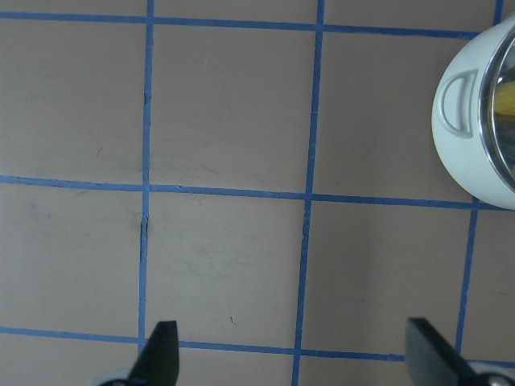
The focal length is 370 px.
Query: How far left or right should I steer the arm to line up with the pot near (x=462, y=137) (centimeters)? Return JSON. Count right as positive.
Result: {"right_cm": 21.7}
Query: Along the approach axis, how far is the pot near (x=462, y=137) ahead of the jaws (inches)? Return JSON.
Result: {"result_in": 10.7}
